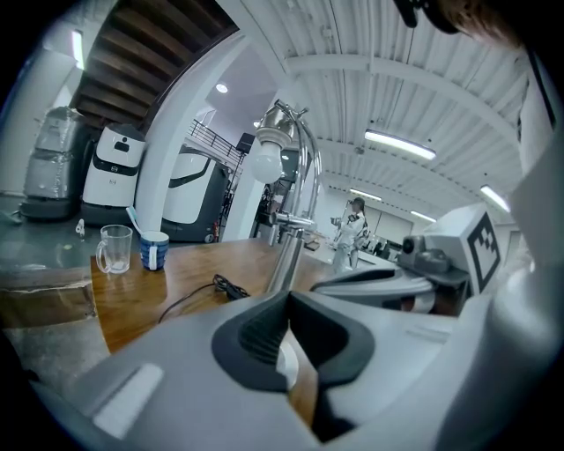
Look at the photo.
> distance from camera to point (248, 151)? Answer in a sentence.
Point (248, 151) sits about 172.5 cm away.
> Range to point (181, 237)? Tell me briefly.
Roughly 118.9 cm from the viewpoint.
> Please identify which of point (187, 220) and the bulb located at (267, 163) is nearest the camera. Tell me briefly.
the bulb located at (267, 163)
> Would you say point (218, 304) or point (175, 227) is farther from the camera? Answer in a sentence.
Point (175, 227) is further.
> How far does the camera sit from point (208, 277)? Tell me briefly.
33.5 cm or so.
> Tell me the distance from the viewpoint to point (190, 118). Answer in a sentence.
I'd estimate 70.6 cm.
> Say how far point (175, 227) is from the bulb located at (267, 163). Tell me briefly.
Roughly 143.9 cm in a straight line.
